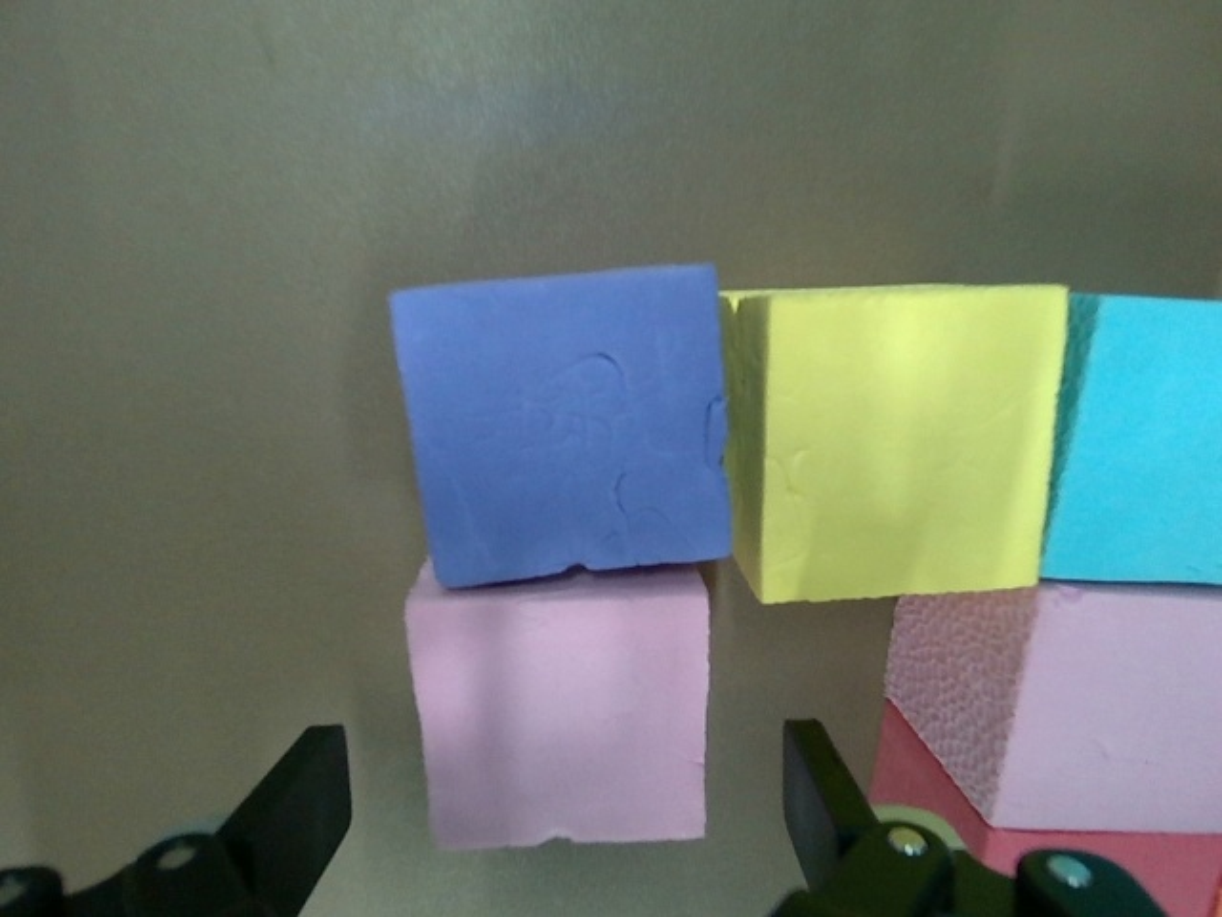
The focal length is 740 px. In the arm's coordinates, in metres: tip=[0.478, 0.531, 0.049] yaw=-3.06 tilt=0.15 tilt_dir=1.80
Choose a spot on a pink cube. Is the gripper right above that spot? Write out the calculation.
Pink cube: pixel (562, 703)
Going straight down, the gripper lands at: (566, 730)
Gap right in the image ≈ -0.001 m
Gap up in the image ≈ 0.014 m
Image right, in the arm's axes = (cos(yaw), sin(yaw)) = (cos(-3.06), sin(-3.06)) = (-0.997, -0.082)
Image up, in the arm's axes = (-sin(yaw), cos(yaw)) = (0.082, -0.997)
Move = gap right × image right + gap up × image up = -0.001 × (-0.997, -0.082) + 0.014 × (0.082, -0.997) = (0.002, -0.014) m
Goal = tip + move = (0.478, 0.531) + (0.002, -0.014) = (0.480, 0.517) m
Length of the move = √(0.002² + (-0.014)²) = 0.014 m
Lined up (within 0.02 m)? 0.014 < 0.02, so yes
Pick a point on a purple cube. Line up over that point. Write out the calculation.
Purple cube: pixel (556, 423)
Going straight down, the gripper lands at: (566, 730)
Gap right in the image ≈ 0.000 m
Gap up in the image ≈ 0.071 m
Image right, in the arm's axes = (cos(yaw), sin(yaw)) = (cos(-3.06), sin(-3.06)) = (-0.997, -0.082)
Image up, in the arm's axes = (-sin(yaw), cos(yaw)) = (0.082, -0.997)
Move = gap right × image right + gap up × image up = 0.000 × (-0.997, -0.082) + 0.071 × (0.082, -0.997) = (0.006, -0.071) m
Goal = tip + move = (0.478, 0.531) + (0.006, -0.071) = (0.484, 0.460) m
Length of the move = √(0.006² + (-0.071)²) = 0.071 m
Already lined up (within 0.02 m)? 0.071 ≥ 0.02, so no
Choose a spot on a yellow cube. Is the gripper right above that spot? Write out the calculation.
Yellow cube: pixel (894, 438)
Going straight down, the gripper lands at: (566, 730)
Gap right in the image ≈ 0.065 m
Gap up in the image ≈ 0.067 m
Image right, in the arm's axes = (cos(yaw), sin(yaw)) = (cos(-3.06), sin(-3.06)) = (-0.997, -0.082)
Image up, in the arm's axes = (-sin(yaw), cos(yaw)) = (0.082, -0.997)
Move = gap right × image right + gap up × image up = 0.065 × (-0.997, -0.082) + 0.067 × (0.082, -0.997) = (-0.059, -0.072) m
Goal = tip + move = (0.478, 0.531) + (-0.059, -0.072) = (0.419, 0.459) m
Length of the move = √((-0.059)² + (-0.072)²) = 0.093 m
Lined up (within 0.02 m)? 0.093 ≥ 0.02, so no
